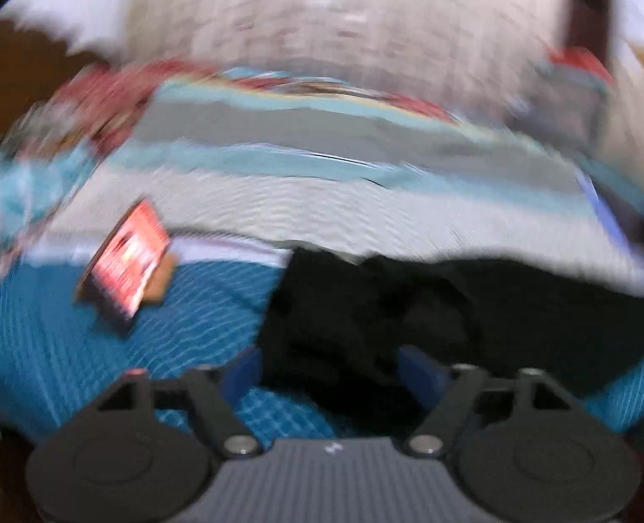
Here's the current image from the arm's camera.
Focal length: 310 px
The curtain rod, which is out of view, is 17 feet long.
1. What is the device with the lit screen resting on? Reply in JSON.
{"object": "device with lit screen", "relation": "on", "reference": "blue cover"}
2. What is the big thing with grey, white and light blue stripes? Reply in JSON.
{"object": "bedspread"}
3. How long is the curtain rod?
The curtain rod is 17 feet long.
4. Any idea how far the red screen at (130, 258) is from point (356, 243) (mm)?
310 millimetres
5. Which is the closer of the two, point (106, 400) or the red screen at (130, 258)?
Point (106, 400)
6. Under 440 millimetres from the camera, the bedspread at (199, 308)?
Yes
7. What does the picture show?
A blurry view over a black two-fingered gripper shows a bed with striped and blue covers, a dark cloth and a propped-up device with a lit screen.
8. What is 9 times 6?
9 times 6 is 54.
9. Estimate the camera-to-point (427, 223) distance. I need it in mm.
553 millimetres
